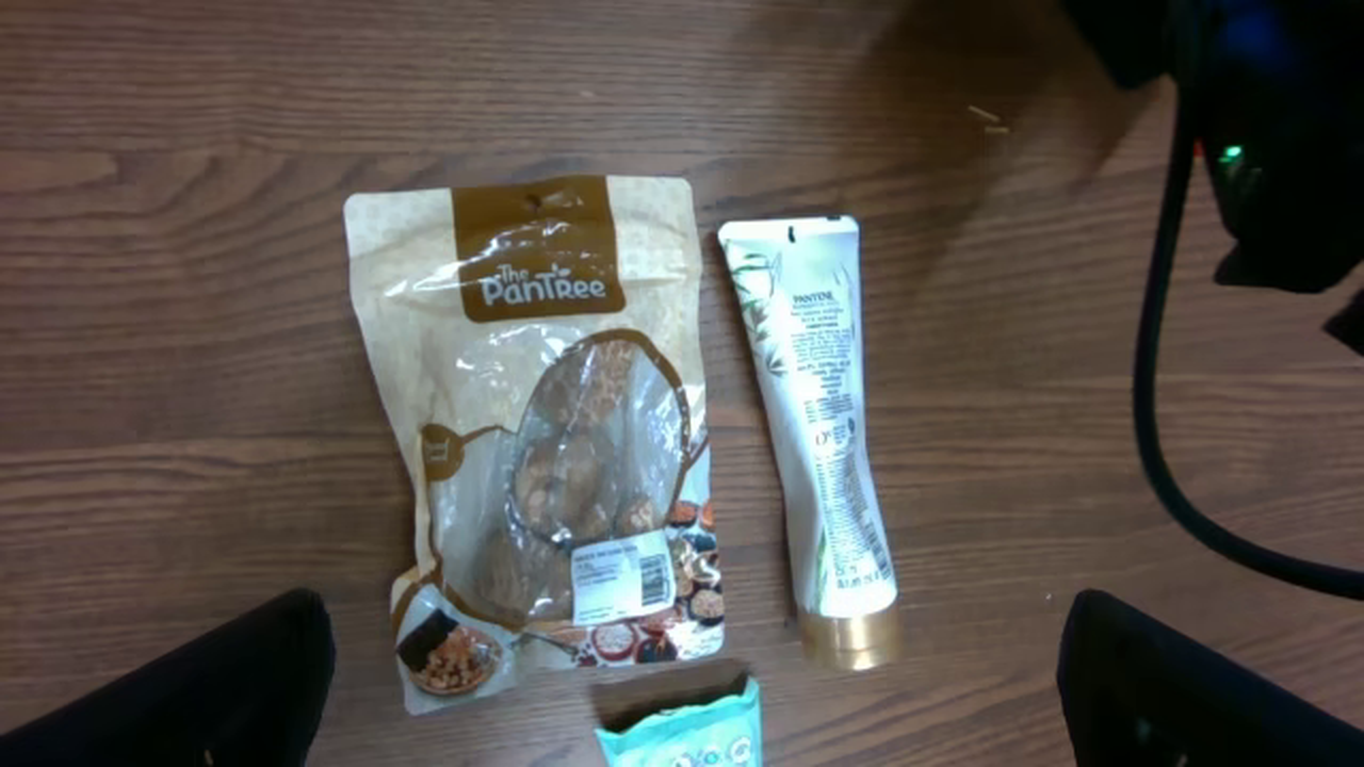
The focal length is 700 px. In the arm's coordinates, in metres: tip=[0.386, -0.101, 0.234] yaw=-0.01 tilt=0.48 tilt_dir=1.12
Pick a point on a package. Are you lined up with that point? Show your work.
Package: at (527, 284)
Where the gripper would land: (579, 448)
Gap right in the picture ~ -0.022 m
Gap up in the picture ~ 0.071 m
Picture right, in the arm's axes = (cos(yaw), sin(yaw)) = (cos(-0.01), sin(-0.01)) = (1.000, -0.010)
Picture up, in the arm's axes = (-sin(yaw), cos(yaw)) = (0.010, 1.000)
Move = gap right * picture right + gap up * picture up = -0.022 * (1.000, -0.010) + 0.071 * (0.010, 1.000) = (-0.021, 0.071) m
Target = tip + move = (0.386, -0.101) + (-0.021, 0.071) = (0.365, -0.030) m
Length of the move = sqrt((-0.021)**2 + 0.071**2) = 0.074 m
Lined up (within 0.02 m)? 0.074 >= 0.02, so no
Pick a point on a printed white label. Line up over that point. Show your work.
Printed white label: at (623, 567)
Where the gripper would land: (579, 448)
Gap right in the picture ~ 0.021 m
Gap up in the picture ~ -0.055 m
Picture right, in the arm's axes = (cos(yaw), sin(yaw)) = (cos(-0.01), sin(-0.01)) = (1.000, -0.010)
Picture up, in the arm's axes = (-sin(yaw), cos(yaw)) = (0.010, 1.000)
Move = gap right * picture right + gap up * picture up = 0.021 * (1.000, -0.010) + (-0.055) * (0.010, 1.000) = (0.020, -0.055) m
Target = tip + move = (0.386, -0.101) + (0.020, -0.055) = (0.406, -0.156) m
Length of the move = sqrt(0.020**2 + (-0.055)**2) = 0.059 m
Lined up before the move (within 0.02 m)? 0.059 >= 0.02, so no
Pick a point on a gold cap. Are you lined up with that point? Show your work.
Gold cap: at (849, 642)
Where the gripper would land: (579, 448)
Gap right in the picture ~ 0.120 m
Gap up in the picture ~ -0.088 m
Picture right, in the arm's axes = (cos(yaw), sin(yaw)) = (cos(-0.01), sin(-0.01)) = (1.000, -0.010)
Picture up, in the arm's axes = (-sin(yaw), cos(yaw)) = (0.010, 1.000)
Move = gap right * picture right + gap up * picture up = 0.120 * (1.000, -0.010) + (-0.088) * (0.010, 1.000) = (0.119, -0.089) m
Target = tip + move = (0.386, -0.101) + (0.119, -0.089) = (0.505, -0.190) m
Length of the move = sqrt(0.119**2 + (-0.089)**2) = 0.149 m
Lined up (within 0.02 m)? 0.149 >= 0.02, so no
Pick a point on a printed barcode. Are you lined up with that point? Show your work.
Printed barcode: at (655, 595)
Where the gripper would land: (579, 448)
Gap right in the picture ~ 0.036 m
Gap up in the picture ~ -0.070 m
Picture right, in the arm's axes = (cos(yaw), sin(yaw)) = (cos(-0.01), sin(-0.01)) = (1.000, -0.010)
Picture up, in the arm's axes = (-sin(yaw), cos(yaw)) = (0.010, 1.000)
Move = gap right * picture right + gap up * picture up = 0.036 * (1.000, -0.010) + (-0.070) * (0.010, 1.000) = (0.035, -0.070) m
Target = tip + move = (0.386, -0.101) + (0.035, -0.070) = (0.421, -0.171) m
Length of the move = sqrt(0.035**2 + (-0.070)**2) = 0.078 m
Lined up (within 0.02 m)? 0.078 >= 0.02, so no
